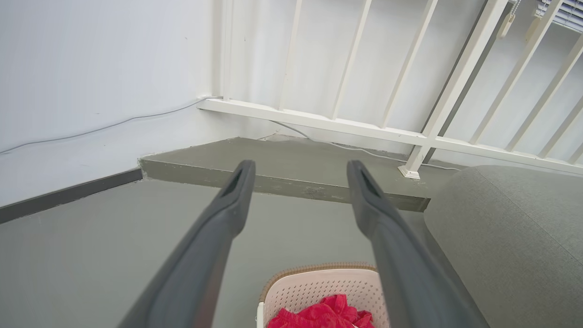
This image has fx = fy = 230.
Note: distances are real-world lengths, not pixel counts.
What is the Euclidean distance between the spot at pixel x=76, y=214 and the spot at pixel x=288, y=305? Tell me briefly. I get 61.9 cm.
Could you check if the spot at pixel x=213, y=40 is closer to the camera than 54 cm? no
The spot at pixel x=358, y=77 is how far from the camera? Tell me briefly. Roughly 83.8 cm.
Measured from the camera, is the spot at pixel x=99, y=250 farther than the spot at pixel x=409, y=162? no
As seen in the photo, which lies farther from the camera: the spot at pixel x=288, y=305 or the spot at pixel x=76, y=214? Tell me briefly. The spot at pixel x=76, y=214, by depth.
